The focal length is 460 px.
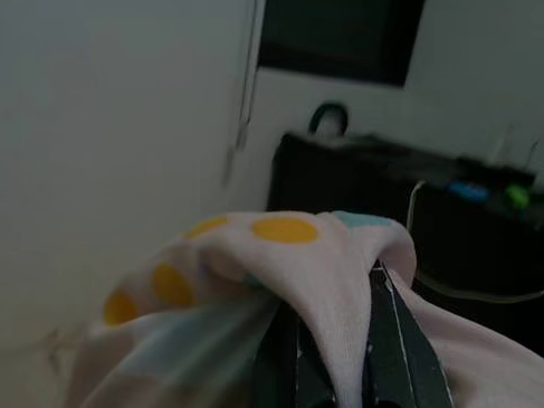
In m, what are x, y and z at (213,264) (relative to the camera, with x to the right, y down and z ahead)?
(-0.013, 0.014, 0.103)

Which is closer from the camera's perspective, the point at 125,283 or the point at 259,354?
the point at 259,354

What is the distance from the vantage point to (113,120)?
90.3 cm

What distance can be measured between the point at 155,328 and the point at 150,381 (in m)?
0.014

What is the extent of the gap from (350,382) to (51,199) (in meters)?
0.920

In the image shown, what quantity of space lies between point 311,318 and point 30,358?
3.032ft

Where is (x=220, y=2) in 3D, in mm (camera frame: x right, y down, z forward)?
(-106, -420, 965)

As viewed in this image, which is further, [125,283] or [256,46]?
[256,46]

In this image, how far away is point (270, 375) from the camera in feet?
0.227

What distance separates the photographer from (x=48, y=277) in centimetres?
91.3

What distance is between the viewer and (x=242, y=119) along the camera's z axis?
1.112 metres

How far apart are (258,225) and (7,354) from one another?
36.25 inches

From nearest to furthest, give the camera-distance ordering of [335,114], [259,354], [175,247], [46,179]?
1. [259,354]
2. [175,247]
3. [46,179]
4. [335,114]

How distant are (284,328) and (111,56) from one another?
0.905 m

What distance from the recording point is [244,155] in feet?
3.812

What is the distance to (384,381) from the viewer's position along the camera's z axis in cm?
6.5

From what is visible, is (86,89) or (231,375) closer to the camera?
(231,375)

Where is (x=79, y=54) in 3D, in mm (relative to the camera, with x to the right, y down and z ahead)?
(-351, -275, 864)

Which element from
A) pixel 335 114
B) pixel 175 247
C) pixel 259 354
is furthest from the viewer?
pixel 335 114

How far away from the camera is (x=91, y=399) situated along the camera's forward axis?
0.324 feet

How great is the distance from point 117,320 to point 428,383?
9.2 cm

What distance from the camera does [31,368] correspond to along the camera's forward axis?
0.838m

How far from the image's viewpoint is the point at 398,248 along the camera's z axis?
11.6 centimetres
